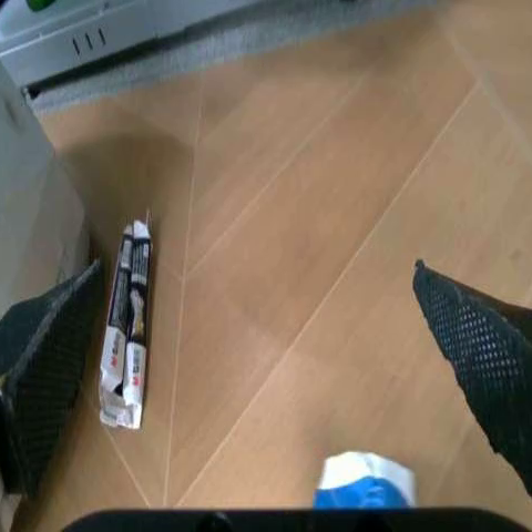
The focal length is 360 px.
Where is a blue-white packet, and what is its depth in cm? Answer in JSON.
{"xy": [362, 488], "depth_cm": 22.6}
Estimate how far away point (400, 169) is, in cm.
42.0
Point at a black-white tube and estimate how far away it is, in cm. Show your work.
Position in the image: (128, 326)
Edges: (106, 323), (147, 325)
Size in pixels = sqrt((147 - 106)^2 + (325 - 323)^2) = 41 px
Real size: about 4.2 cm
Distance = focal length * real size / size in pixels = 360 * 4.2 / 41 = 36.9 cm
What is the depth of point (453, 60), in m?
0.49
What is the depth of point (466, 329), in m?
0.09
